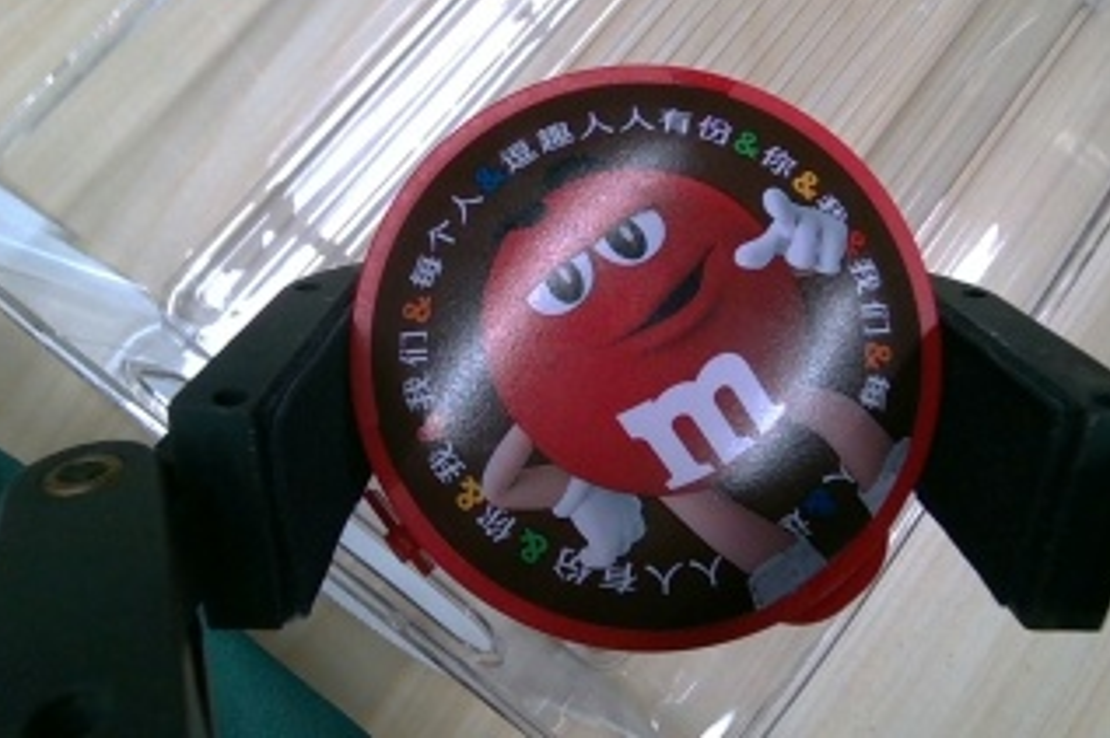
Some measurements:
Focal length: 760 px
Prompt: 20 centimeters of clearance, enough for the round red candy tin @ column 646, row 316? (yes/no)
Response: Yes

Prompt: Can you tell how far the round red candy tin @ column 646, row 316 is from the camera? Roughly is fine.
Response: 8 centimeters

